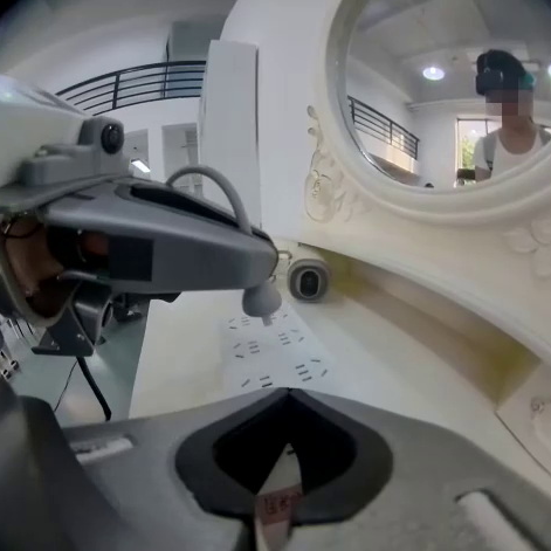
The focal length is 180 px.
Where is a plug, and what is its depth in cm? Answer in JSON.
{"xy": [261, 302], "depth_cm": 10.6}
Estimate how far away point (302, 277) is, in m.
0.259
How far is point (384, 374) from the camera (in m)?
0.154
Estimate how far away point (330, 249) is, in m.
0.264
